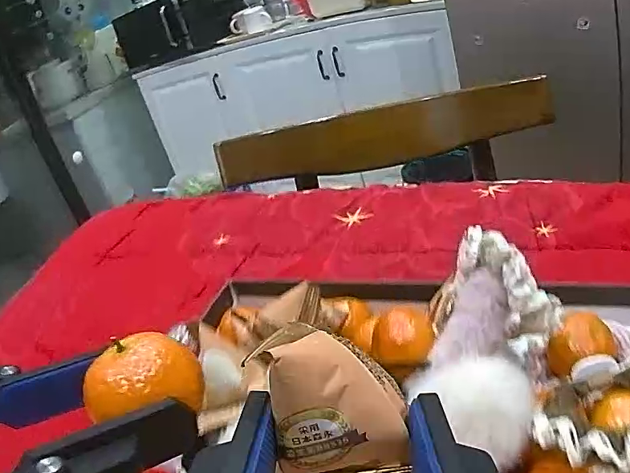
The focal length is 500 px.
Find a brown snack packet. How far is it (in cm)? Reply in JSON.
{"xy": [336, 407], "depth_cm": 11.7}
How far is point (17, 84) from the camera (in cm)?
143.7
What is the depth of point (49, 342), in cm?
41.5
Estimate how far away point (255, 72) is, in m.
1.678
